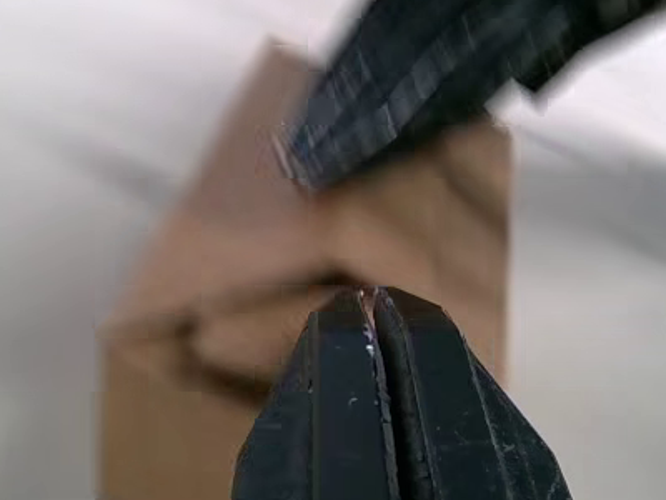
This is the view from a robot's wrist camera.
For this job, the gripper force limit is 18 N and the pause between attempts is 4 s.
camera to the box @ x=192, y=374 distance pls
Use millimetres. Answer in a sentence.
As far as I can tell, the box @ x=192, y=374 is 104 mm from the camera.
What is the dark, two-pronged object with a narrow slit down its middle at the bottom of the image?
It is a gripper with two dark fingers.
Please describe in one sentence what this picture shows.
A blurred view shows two dark grippers, one at the bottom and one reaching in from the top, near a brown cardboard box on a pale surface.
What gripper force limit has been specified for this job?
The specified gripper force limit is 18 N.
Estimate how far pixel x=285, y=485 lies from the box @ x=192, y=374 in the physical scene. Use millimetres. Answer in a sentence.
The estimated distance from pixel x=285, y=485 to the box @ x=192, y=374 is 48 mm.
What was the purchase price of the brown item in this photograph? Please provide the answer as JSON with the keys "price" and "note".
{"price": null, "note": "The price cannot be determined from the photograph."}
